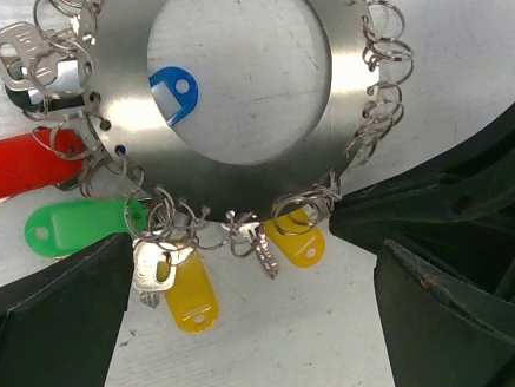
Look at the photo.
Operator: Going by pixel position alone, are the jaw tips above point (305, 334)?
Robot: yes
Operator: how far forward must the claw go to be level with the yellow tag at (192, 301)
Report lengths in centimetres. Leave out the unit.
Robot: 1.9
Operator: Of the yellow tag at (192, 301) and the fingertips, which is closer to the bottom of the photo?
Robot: the yellow tag at (192, 301)
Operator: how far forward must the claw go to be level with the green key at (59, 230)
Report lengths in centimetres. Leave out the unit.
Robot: 2.6
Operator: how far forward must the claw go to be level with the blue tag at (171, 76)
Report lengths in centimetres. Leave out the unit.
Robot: 8.2
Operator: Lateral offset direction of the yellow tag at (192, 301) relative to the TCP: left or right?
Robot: left
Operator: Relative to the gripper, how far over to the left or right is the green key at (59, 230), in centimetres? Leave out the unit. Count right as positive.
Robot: -8.1
